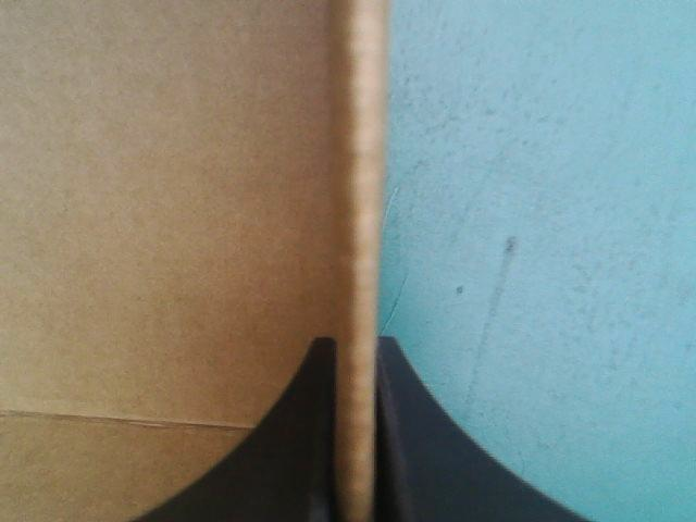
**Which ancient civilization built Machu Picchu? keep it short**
The Inca

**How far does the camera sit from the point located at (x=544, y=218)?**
Around 30.2 cm

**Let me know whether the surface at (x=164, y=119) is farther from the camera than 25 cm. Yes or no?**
No

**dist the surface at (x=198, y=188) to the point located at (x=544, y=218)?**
Around 21.0 cm

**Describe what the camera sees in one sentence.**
A close-up of brown cardboard with a blurry edge running down the middle, a scuffed light-blue surface to its right, and dark gripper parts at the bottom.

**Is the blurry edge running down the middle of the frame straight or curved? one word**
Straight

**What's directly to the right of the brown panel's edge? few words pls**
A light-blue surface with dark marks

